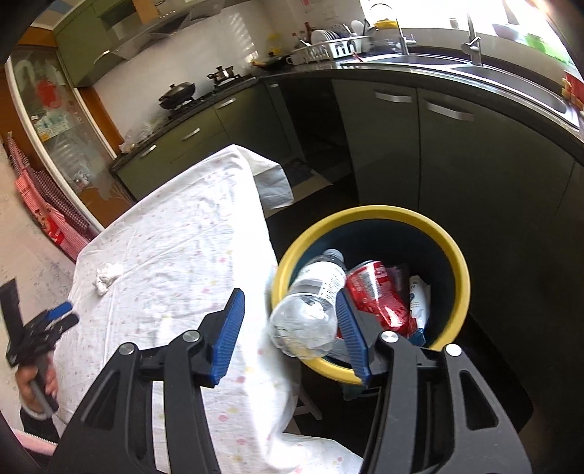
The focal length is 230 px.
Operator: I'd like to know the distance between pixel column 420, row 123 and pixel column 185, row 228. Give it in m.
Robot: Roughly 0.586 metres.
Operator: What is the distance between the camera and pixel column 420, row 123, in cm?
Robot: Roughly 44.8 centimetres.
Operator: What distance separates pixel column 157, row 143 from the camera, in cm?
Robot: Roughly 126.8 centimetres.
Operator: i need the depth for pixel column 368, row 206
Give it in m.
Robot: Roughly 0.300 metres.
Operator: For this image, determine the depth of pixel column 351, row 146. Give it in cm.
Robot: Roughly 85.2 centimetres.
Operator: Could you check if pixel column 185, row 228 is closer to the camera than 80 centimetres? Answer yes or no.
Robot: Yes.
